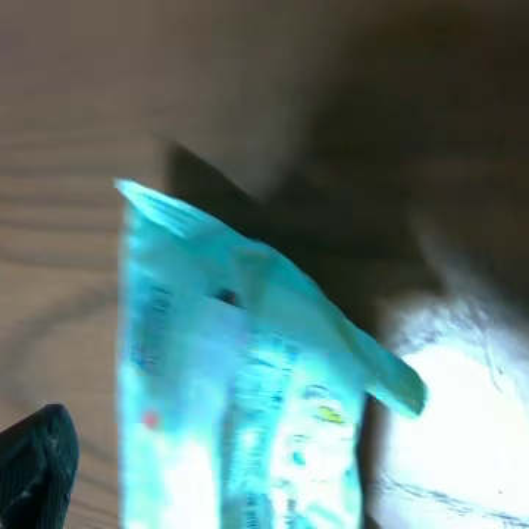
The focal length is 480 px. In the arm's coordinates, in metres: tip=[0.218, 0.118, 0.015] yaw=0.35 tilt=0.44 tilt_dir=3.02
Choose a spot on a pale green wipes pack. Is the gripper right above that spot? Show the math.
Pale green wipes pack: pixel (249, 366)
Where the gripper would land: (347, 374)
Error right in the picture ≈ -0.011 m
Error up in the picture ≈ 0.014 m
Picture right, in the arm's axes = (cos(yaw), sin(yaw)) = (cos(0.35), sin(0.35)) = (0.939, 0.343)
Picture up, in the arm's axes = (-sin(yaw), cos(yaw)) = (-0.343, 0.939)
Move = error right × picture right + error up × picture up = -0.011 × (0.939, 0.343) + 0.014 × (-0.343, 0.939) = (-0.015, 0.009) m
Goal = tip + move = (0.218, 0.118) + (-0.015, 0.009) = (0.203, 0.127) m
Distance to move = √((-0.015)² + 0.009²) = 0.017 m
Lined up (within 0.02 m)? 0.017 < 0.02, so yes
